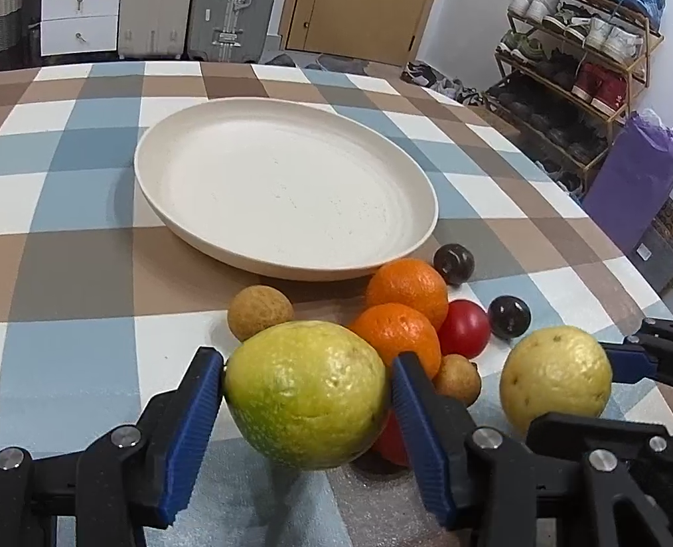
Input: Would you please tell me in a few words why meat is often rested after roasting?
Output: To keep it juicy
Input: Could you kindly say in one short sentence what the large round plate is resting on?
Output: The plate is resting on a checked tablecloth.
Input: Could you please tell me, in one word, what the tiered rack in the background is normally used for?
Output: Storage
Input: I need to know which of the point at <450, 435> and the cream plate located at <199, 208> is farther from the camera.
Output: The cream plate located at <199, 208>.
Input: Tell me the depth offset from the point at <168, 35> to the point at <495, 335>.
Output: About -122.7cm.
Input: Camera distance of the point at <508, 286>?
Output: About 30.1cm.
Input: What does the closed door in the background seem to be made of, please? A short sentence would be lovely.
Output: The door seems to be made of wood.
